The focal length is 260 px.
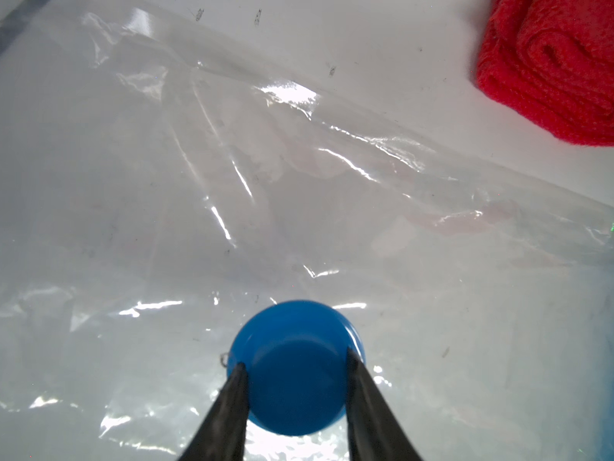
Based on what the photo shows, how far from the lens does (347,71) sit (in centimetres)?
18.6

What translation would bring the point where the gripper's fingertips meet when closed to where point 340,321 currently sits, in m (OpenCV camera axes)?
(0.017, -0.017, 0.002)

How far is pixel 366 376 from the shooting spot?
0.084m

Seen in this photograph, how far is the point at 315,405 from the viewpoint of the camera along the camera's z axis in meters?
0.086

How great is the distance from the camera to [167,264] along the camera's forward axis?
15.7cm

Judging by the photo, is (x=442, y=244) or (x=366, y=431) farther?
(x=442, y=244)

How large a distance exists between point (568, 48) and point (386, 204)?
139 millimetres

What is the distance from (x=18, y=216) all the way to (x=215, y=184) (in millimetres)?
115

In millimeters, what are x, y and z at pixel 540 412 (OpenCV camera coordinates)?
(160, 117, 187)

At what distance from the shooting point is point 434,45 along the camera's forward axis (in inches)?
7.86

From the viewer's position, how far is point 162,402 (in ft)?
0.493

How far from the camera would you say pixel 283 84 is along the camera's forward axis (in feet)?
0.583

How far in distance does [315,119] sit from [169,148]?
99 mm

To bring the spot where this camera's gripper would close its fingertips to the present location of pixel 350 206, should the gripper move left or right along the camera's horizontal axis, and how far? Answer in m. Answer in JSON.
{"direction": "right", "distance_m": 0.033}

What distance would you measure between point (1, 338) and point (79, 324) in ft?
0.133

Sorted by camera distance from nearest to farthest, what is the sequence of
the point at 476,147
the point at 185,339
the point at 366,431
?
the point at 366,431
the point at 185,339
the point at 476,147

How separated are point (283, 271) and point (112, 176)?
4.76 inches

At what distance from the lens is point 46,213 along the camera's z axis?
148 mm

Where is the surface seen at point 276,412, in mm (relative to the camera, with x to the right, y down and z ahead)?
(-10, 55, 85)

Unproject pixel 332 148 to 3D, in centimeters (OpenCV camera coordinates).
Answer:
(1.8, -5.3, 17.9)

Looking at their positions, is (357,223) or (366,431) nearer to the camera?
(366,431)

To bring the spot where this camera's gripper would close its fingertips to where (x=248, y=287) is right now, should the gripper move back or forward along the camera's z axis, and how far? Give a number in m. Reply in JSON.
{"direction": "forward", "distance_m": 0.067}

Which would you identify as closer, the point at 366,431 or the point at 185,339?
the point at 366,431

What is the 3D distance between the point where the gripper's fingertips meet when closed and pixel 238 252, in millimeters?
86

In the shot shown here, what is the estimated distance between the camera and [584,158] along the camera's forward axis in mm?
213

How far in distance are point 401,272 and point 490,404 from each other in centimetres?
10.2

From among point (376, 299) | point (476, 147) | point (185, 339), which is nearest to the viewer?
point (185, 339)
